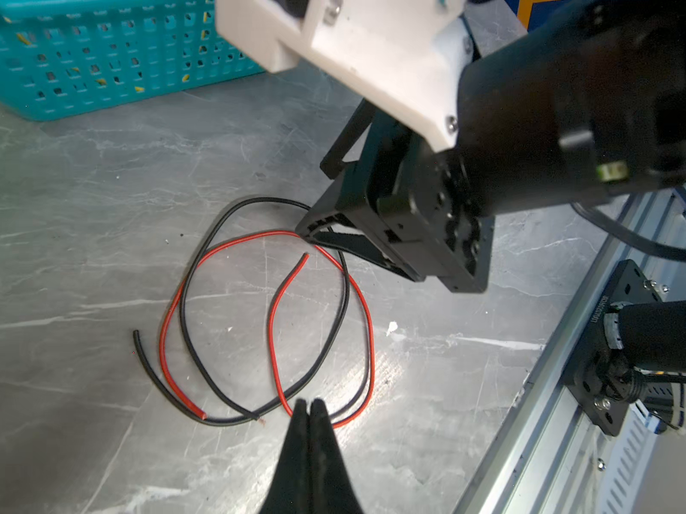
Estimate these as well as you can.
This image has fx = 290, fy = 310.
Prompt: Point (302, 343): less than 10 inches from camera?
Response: Yes.

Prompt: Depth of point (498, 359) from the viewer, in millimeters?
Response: 277 millimeters.

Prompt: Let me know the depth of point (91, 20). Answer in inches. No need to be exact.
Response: 5 inches.

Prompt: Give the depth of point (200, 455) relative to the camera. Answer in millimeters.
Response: 163 millimeters.

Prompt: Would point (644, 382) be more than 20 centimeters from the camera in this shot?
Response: Yes.

